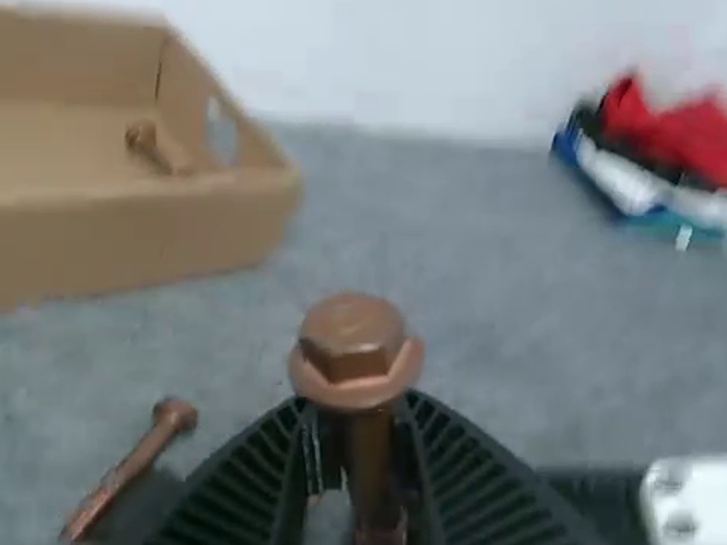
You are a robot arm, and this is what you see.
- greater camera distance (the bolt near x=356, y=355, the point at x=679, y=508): The point at x=679, y=508
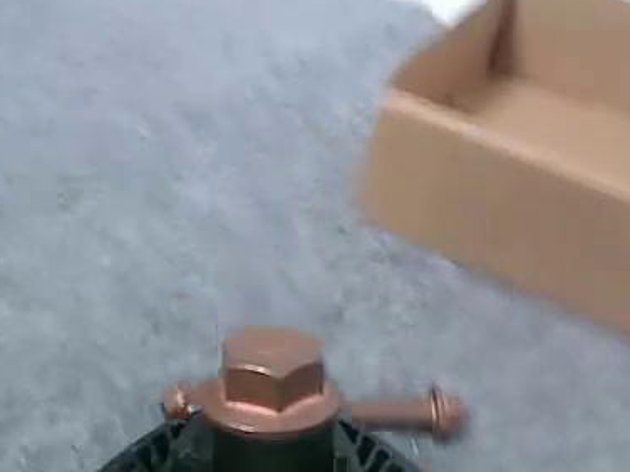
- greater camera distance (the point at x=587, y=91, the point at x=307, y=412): The point at x=587, y=91
